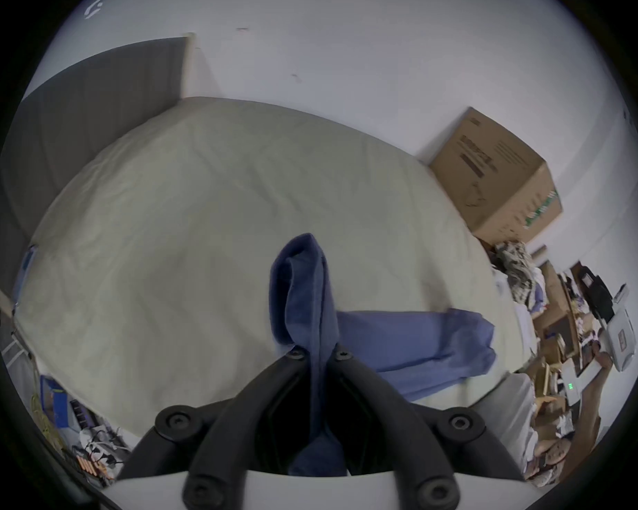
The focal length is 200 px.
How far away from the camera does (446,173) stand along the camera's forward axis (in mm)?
900

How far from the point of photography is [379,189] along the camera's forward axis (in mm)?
569

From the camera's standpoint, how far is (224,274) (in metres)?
0.275

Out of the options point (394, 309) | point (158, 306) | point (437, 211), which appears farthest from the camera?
point (437, 211)

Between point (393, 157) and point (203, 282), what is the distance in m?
0.927

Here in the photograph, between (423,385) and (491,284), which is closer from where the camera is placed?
(423,385)

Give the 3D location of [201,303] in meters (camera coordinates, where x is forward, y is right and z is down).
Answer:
(0.239, -0.166, 0.068)

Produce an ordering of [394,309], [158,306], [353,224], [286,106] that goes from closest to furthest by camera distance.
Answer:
[158,306] → [394,309] → [353,224] → [286,106]

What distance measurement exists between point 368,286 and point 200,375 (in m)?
0.307

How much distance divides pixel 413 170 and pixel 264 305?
3.040ft

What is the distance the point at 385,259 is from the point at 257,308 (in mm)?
278

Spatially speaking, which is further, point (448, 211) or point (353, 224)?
point (448, 211)

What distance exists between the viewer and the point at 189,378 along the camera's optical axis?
0.595ft

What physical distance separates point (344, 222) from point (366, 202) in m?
0.123

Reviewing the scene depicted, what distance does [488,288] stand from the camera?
0.524 metres

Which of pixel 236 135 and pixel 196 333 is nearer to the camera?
pixel 196 333

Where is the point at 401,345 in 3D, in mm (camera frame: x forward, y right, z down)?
(290, 140, 154)

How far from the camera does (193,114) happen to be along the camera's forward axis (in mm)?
543

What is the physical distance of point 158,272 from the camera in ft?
0.768

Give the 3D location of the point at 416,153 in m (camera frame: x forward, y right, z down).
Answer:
(1.005, 0.600, -0.628)

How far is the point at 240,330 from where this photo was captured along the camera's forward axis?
0.790 feet

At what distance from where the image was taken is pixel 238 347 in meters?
0.227

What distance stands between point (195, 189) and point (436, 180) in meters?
1.125
